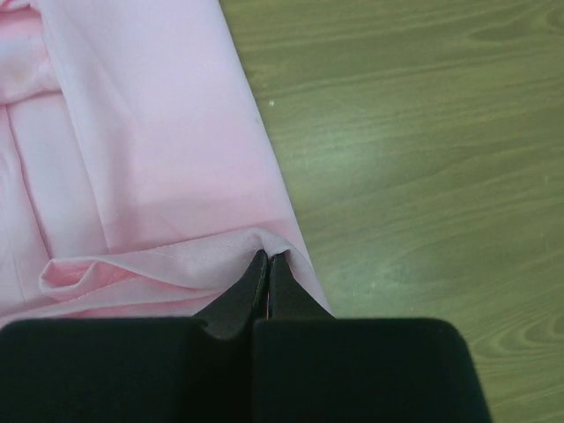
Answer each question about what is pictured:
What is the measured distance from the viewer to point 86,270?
0.177m

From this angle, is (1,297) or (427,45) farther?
(427,45)

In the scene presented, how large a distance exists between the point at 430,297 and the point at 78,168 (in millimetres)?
230

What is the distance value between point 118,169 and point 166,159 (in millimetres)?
26

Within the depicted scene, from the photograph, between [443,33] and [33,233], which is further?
[443,33]

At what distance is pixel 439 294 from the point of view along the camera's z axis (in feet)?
0.761

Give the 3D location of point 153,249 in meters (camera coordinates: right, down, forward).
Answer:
(-0.066, 0.018, 0.173)

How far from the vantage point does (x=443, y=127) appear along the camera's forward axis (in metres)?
0.226

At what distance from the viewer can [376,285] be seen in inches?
8.84

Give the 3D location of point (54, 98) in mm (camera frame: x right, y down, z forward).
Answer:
(-125, -62, 185)

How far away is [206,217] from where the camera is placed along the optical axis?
0.637ft

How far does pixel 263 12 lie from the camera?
0.205m

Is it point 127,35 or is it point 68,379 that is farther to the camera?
point 127,35

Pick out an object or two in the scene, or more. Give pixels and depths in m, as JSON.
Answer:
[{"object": "cloth", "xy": [150, 159], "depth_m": 0.191}]

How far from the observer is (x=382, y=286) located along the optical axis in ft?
0.739

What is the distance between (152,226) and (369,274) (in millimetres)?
136

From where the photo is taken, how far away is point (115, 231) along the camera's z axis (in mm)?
189
